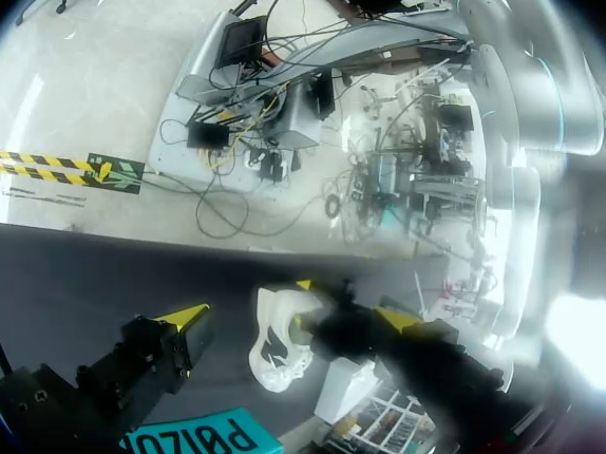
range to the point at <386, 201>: 91.6 inches
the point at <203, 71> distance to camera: 24.7 inches
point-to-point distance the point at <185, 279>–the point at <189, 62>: 35.4 inches
